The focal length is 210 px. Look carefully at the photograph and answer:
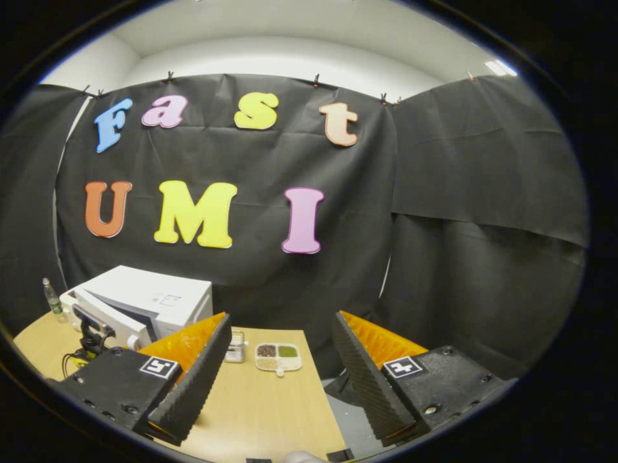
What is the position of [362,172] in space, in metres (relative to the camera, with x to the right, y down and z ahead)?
(0.265, -0.325, 0.946)

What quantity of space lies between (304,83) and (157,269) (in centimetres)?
132.6

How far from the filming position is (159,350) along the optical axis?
0.070m

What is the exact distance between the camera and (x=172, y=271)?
0.756 meters

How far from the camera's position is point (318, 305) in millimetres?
939

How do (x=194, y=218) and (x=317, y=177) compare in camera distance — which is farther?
(x=317, y=177)

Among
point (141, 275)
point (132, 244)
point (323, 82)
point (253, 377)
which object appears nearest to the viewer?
point (253, 377)

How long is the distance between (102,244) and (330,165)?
1.218 meters

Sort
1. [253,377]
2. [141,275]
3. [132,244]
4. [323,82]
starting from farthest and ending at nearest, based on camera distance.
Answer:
[323,82] → [132,244] → [141,275] → [253,377]

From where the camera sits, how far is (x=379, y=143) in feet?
3.140

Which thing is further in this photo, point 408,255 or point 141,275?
point 408,255

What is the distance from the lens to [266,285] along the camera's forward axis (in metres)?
0.879

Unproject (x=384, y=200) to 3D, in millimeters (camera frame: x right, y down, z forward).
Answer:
(382, -172, 979)

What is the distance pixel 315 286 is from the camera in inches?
36.55

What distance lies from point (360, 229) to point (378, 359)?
35.47 inches

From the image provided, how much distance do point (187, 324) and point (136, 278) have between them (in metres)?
0.326

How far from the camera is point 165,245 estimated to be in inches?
29.14

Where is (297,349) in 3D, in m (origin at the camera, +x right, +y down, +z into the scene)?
(-0.024, 0.490, 0.645)

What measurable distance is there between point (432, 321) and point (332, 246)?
23.63 inches

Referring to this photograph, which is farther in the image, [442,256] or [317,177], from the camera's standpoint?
[317,177]

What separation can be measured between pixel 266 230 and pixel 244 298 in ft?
1.202

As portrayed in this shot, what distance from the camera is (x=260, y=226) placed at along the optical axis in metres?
0.859

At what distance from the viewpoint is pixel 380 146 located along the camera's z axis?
3.155 feet
